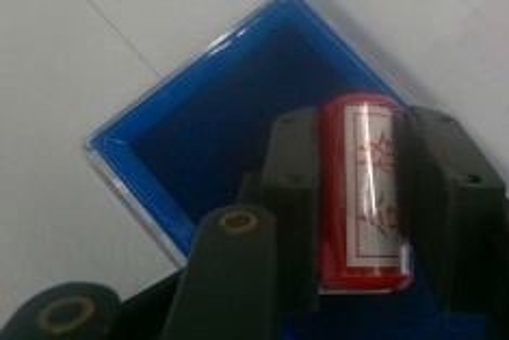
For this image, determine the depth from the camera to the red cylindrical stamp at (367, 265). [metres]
0.083 metres
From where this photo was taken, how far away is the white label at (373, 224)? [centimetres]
8.4 centimetres
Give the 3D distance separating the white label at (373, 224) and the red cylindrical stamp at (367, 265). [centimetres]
0.7 centimetres
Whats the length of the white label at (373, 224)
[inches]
1.2 inches
